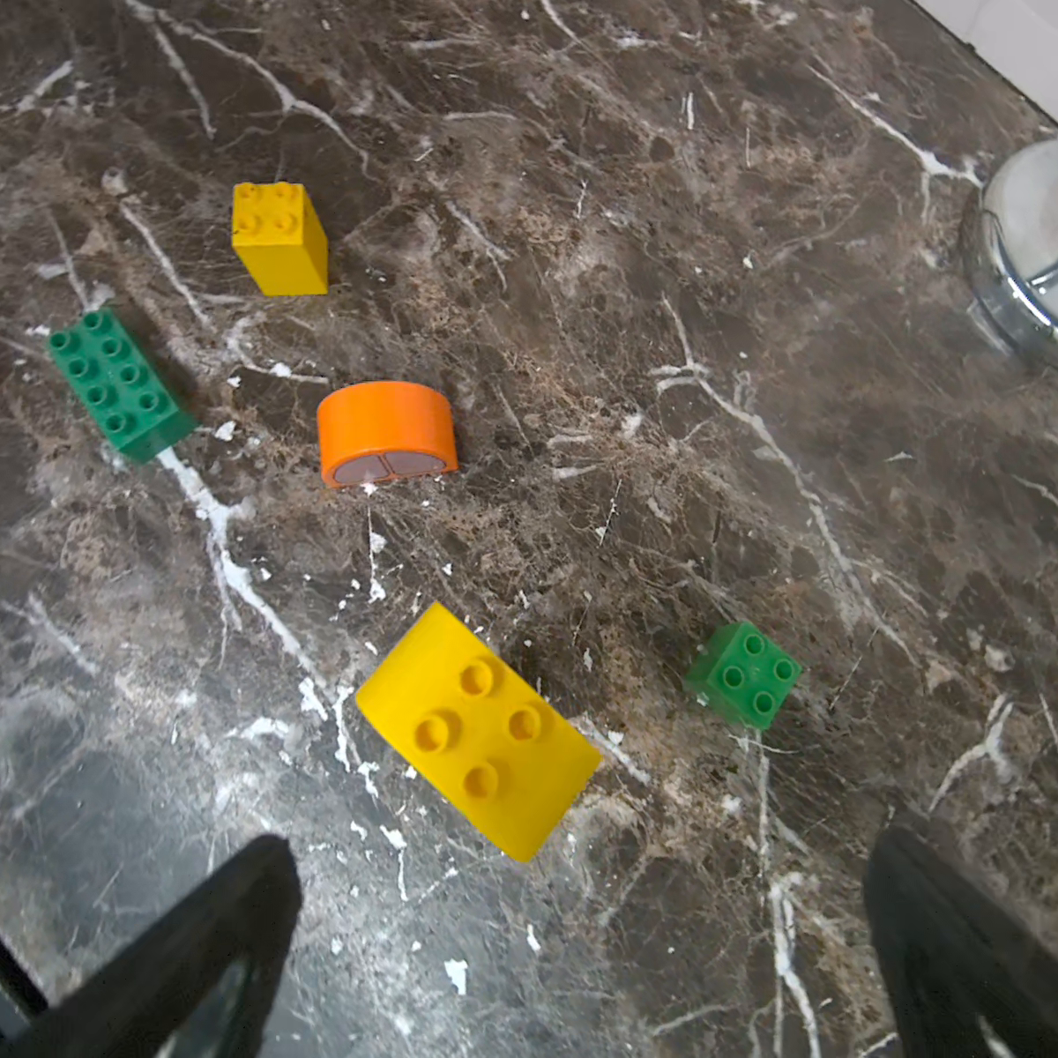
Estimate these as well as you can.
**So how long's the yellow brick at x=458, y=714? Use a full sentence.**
At full length, the yellow brick at x=458, y=714 measures close to 59mm.

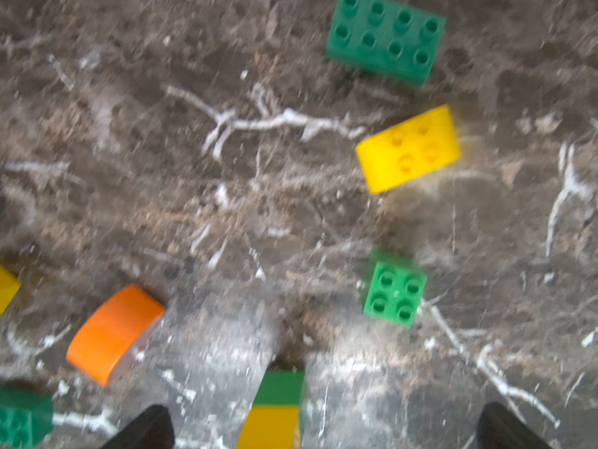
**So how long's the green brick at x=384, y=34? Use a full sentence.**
At full length, the green brick at x=384, y=34 measures close to 63mm.

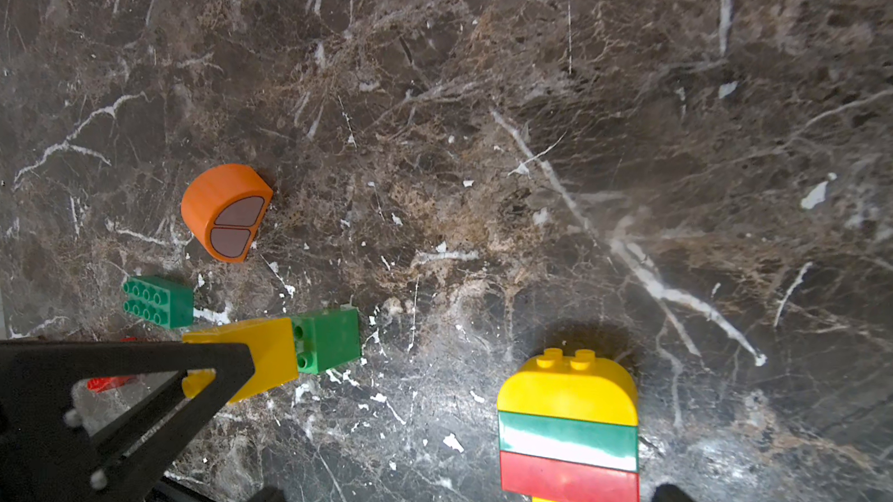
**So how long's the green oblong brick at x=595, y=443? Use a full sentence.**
At full length, the green oblong brick at x=595, y=443 measures close to 62mm.

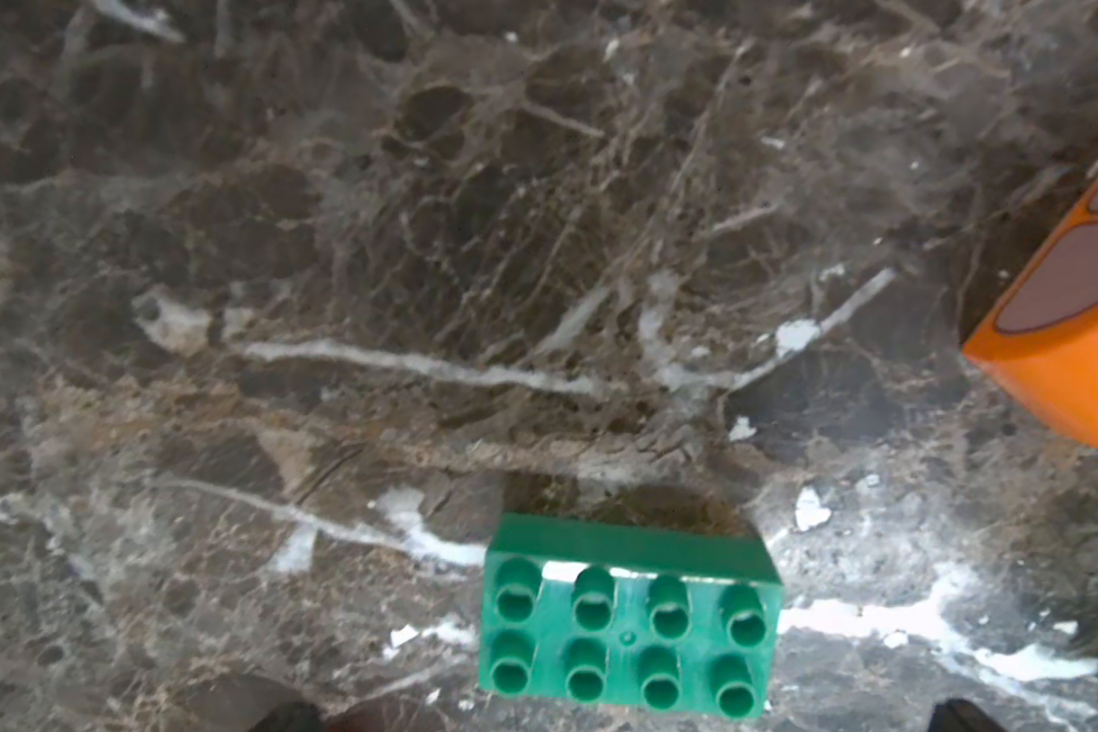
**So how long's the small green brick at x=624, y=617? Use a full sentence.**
At full length, the small green brick at x=624, y=617 measures close to 61mm.

